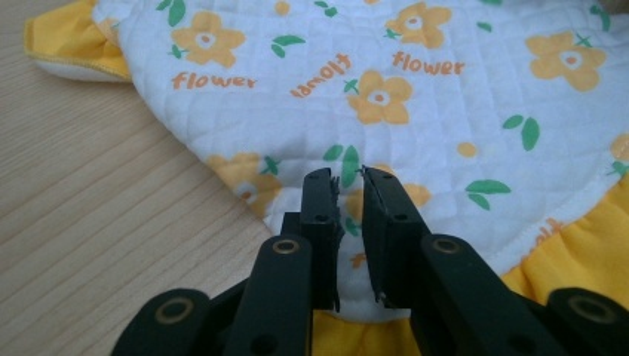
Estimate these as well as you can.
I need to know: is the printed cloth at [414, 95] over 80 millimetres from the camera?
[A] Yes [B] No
[A] Yes
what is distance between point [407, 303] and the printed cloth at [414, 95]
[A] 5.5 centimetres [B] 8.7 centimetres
[B] 8.7 centimetres
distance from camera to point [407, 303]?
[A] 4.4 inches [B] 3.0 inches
[B] 3.0 inches
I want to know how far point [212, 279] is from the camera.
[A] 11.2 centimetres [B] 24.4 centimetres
[A] 11.2 centimetres
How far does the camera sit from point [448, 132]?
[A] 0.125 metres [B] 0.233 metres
[A] 0.125 metres
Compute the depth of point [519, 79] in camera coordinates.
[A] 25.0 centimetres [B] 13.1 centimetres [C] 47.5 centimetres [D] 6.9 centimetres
[B] 13.1 centimetres
